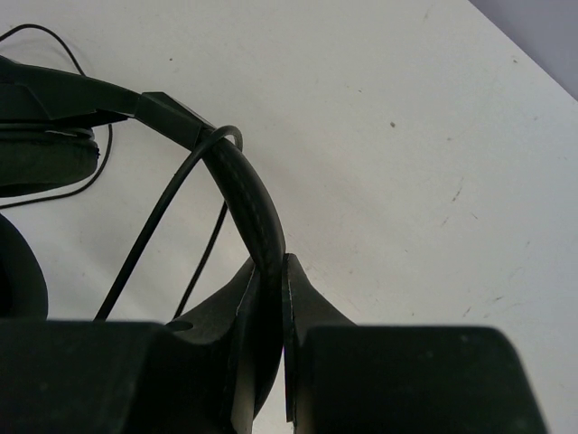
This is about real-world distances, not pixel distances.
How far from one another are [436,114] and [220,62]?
26.4 cm

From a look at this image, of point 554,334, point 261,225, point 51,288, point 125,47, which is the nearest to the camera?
point 261,225

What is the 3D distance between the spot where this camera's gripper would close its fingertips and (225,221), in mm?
227

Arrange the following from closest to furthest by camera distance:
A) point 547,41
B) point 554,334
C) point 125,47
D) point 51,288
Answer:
point 51,288
point 125,47
point 554,334
point 547,41

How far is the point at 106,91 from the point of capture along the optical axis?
0.125m

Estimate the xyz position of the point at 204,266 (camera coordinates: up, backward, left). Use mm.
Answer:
(-44, -357, 85)

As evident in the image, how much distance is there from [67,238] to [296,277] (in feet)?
1.010

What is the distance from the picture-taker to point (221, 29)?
1.319 feet

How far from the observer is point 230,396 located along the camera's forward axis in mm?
69

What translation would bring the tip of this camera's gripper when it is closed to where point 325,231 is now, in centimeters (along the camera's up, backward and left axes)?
(0.7, -23.4, -4.6)

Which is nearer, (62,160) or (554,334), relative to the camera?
(62,160)

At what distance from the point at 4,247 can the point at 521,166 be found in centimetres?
51.0

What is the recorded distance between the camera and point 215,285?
35.6cm

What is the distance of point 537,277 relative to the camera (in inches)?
16.38

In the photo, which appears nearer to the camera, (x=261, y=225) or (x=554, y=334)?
(x=261, y=225)

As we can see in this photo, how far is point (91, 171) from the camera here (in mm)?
145

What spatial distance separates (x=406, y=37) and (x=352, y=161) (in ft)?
0.603

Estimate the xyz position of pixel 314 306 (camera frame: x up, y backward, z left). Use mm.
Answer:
(-23, -96, -7)

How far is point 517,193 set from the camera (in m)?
0.430

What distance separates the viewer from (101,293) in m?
0.337

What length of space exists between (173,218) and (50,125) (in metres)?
0.240

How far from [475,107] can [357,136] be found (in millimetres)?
166

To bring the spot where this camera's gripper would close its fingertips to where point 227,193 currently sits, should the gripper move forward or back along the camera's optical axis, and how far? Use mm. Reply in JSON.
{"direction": "back", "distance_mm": 28}

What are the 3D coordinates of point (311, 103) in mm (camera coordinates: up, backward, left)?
(136, -405, -25)

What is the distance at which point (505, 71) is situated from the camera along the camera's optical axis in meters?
0.457

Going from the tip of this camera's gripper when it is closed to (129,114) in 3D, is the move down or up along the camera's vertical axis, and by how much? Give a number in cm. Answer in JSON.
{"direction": "up", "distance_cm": 5.5}

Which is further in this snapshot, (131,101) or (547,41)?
(547,41)
